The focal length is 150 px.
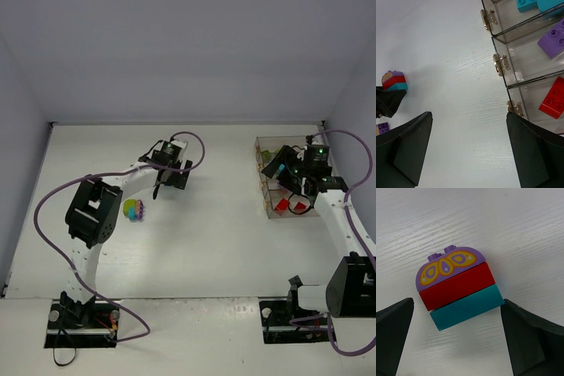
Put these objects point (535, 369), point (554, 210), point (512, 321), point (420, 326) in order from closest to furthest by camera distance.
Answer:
point (535, 369) < point (512, 321) < point (554, 210) < point (420, 326)

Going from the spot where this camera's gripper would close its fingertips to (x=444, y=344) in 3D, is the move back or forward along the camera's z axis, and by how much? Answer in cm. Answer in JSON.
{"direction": "forward", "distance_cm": 2.2}

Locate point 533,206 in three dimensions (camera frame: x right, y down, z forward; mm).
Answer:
(57, -68, 141)

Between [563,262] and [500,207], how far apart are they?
0.260ft

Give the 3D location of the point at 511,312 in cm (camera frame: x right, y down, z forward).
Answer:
(3.1, 2.3, 11.7)

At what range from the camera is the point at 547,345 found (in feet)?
0.23

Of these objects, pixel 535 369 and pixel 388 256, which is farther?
pixel 388 256

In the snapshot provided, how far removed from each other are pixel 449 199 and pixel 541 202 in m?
0.08

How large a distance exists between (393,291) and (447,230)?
0.284 ft

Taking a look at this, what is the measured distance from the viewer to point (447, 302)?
128 mm

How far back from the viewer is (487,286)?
0.409 ft

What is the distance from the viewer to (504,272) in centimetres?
15.3

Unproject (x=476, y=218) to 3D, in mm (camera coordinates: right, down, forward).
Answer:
(6, -59, 145)

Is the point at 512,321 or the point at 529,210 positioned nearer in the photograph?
the point at 512,321

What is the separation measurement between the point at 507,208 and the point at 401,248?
0.11 metres

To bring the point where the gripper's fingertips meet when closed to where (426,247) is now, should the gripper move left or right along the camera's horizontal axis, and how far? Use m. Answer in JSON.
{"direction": "left", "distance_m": 0.030}

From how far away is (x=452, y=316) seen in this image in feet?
0.43

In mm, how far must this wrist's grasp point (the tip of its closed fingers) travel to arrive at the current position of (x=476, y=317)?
31

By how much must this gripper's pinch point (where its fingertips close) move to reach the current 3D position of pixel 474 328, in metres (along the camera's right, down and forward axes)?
(0.019, 0.031, 0.017)

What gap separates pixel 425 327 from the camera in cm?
16.7

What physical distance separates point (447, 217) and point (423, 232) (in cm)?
2.8

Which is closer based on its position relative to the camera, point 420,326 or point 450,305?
point 450,305

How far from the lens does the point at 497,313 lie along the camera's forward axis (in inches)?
6.35

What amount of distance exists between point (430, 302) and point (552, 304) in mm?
121

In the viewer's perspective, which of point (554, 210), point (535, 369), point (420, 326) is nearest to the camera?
point (535, 369)

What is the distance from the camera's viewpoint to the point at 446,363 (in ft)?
0.57

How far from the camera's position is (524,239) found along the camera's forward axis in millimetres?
147
